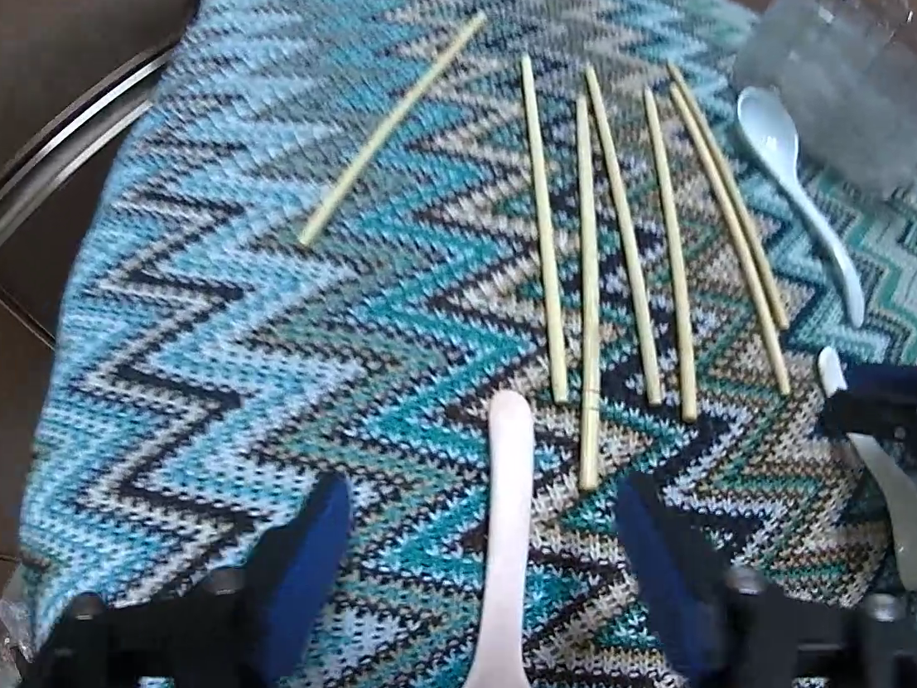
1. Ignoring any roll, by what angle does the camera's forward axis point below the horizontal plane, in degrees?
65°
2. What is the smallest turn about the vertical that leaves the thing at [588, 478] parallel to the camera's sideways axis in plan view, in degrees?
84°
